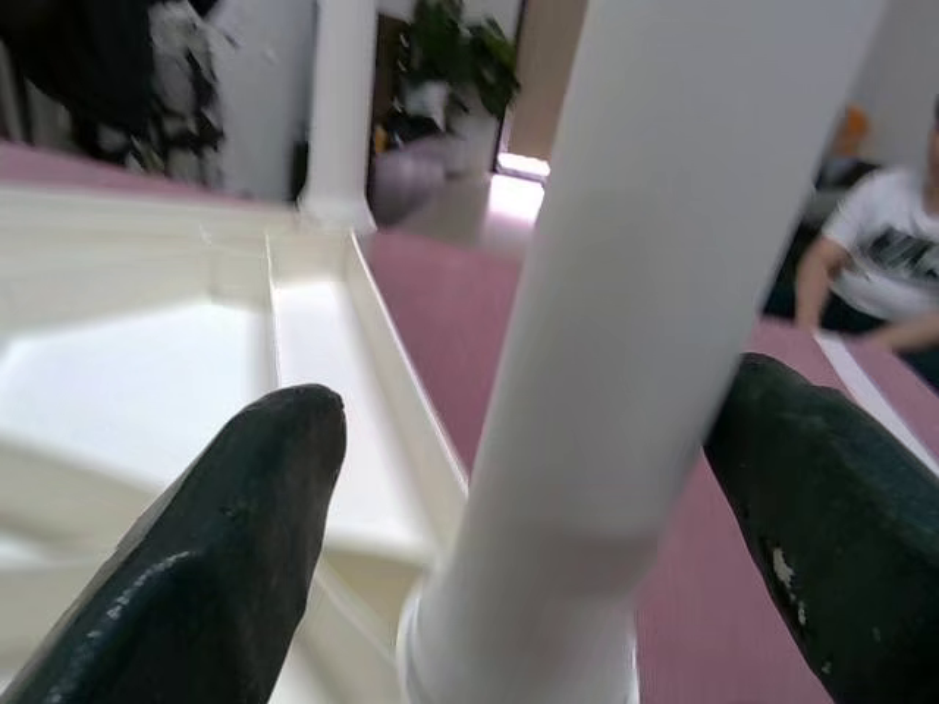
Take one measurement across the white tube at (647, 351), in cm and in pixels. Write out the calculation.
Real span ≈ 3.1 cm
Edges: (517, 305), (727, 380)
Span in pixels = √((727 − 517)² + (380 − 305)²) = 223 px
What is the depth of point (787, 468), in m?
0.074
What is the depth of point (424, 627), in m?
0.103
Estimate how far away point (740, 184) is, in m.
0.067
